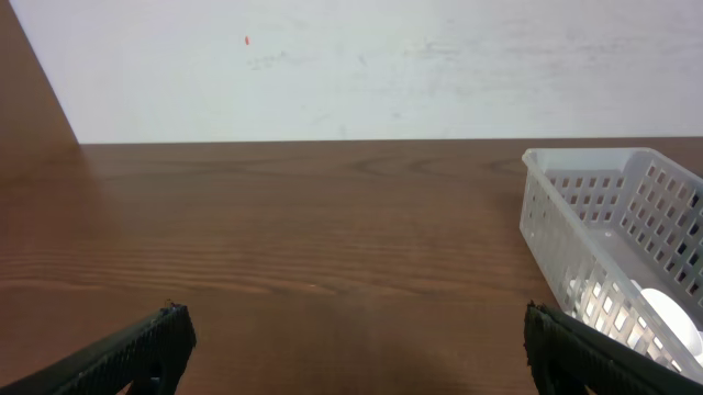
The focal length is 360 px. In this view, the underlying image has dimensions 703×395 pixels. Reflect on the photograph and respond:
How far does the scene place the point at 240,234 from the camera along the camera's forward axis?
0.405 m

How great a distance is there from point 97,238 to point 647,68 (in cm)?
77.6

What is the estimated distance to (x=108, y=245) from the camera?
39.5 cm

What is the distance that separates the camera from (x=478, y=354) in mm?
271

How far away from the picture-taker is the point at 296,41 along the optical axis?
527 millimetres

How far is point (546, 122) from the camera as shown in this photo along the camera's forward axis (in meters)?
0.576

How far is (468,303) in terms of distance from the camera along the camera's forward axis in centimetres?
31.3

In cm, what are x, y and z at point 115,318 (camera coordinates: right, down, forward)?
(-21.0, 10.5, 30.9)

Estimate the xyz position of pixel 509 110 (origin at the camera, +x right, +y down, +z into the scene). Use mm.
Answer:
(245, -141, 568)

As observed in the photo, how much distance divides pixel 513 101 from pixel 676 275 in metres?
0.333

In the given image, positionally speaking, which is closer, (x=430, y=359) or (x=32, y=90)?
(x=430, y=359)

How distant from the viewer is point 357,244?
0.386 m

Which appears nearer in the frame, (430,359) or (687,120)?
(430,359)

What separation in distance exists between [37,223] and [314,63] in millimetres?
421

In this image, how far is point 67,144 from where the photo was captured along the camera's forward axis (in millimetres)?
626

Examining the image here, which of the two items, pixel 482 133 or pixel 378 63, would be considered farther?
pixel 482 133

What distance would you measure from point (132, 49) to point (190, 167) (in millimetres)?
203

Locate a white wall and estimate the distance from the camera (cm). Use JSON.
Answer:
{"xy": [363, 66], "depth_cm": 54.3}
